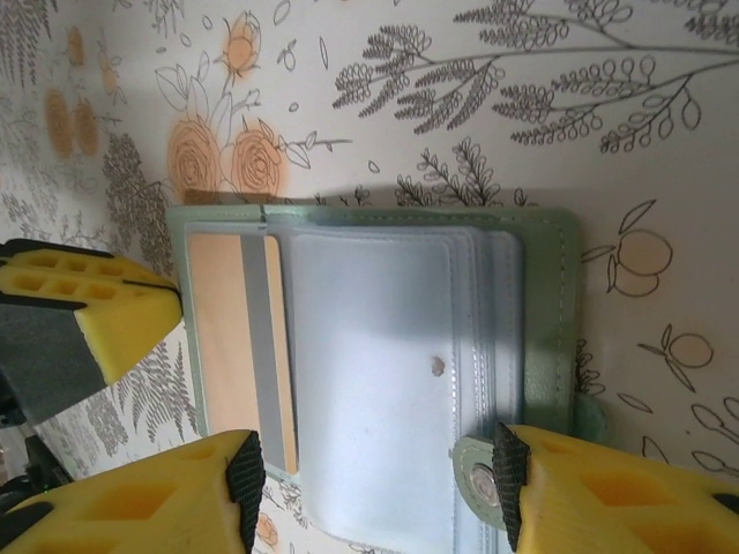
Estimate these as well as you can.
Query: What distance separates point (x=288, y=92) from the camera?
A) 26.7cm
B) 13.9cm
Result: B)
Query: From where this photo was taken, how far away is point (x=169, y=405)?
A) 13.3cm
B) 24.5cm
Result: B)
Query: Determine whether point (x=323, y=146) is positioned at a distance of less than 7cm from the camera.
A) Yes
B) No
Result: B)
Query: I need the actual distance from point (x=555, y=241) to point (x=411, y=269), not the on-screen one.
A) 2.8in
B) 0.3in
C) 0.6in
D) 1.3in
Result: D)
